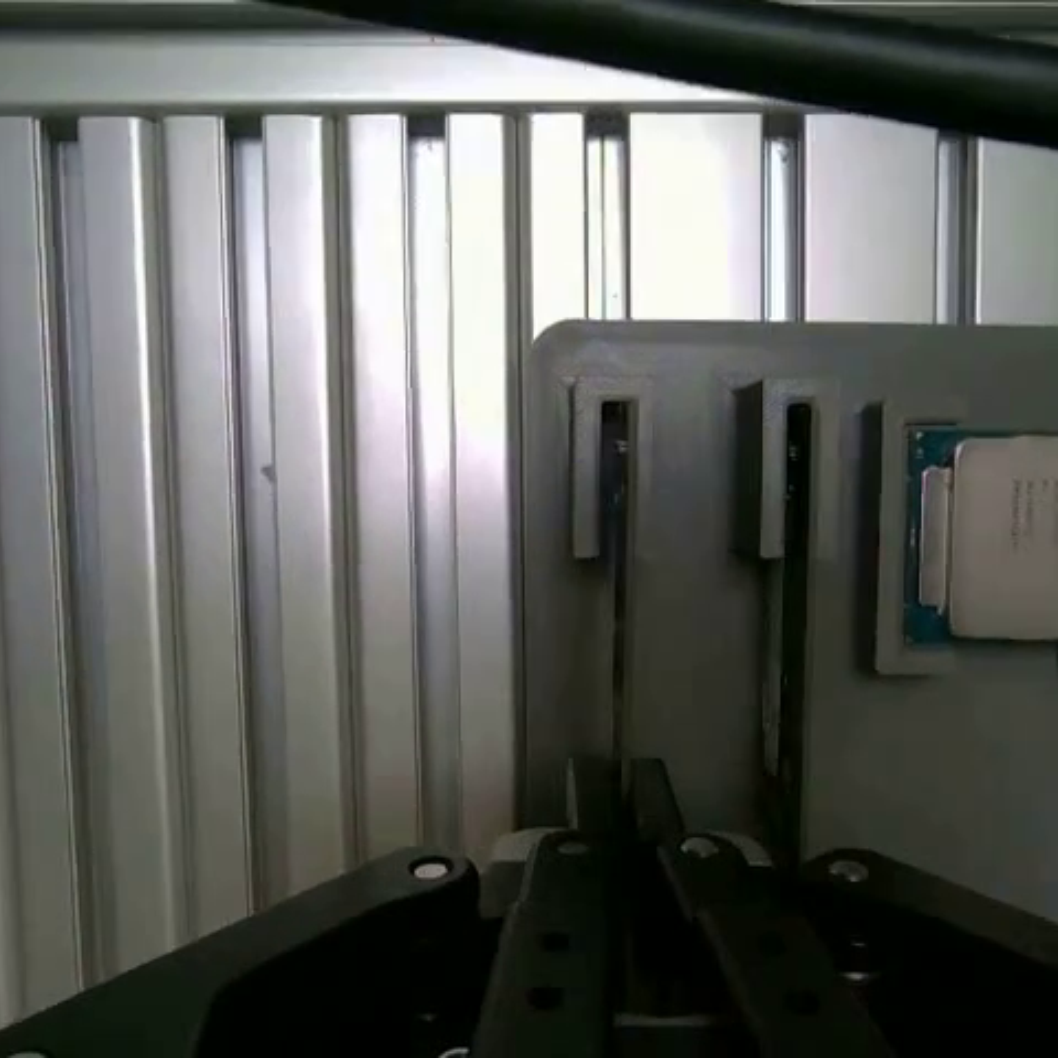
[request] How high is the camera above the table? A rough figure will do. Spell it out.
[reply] One hundred ninety-seven millimetres.
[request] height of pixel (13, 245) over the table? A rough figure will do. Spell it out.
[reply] Zero millimetres.
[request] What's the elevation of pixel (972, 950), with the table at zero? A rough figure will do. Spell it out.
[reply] One hundred twelve millimetres.
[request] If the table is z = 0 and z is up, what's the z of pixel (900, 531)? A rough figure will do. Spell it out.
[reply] Twenty millimetres.
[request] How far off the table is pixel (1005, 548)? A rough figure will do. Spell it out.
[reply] Twenty-three millimetres.
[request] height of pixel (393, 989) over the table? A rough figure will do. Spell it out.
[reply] One hundred three millimetres.
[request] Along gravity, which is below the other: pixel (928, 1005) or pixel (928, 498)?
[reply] Pixel (928, 498).
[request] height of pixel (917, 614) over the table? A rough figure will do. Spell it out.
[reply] Twenty millimetres.
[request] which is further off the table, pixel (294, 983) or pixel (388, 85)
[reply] Pixel (294, 983).
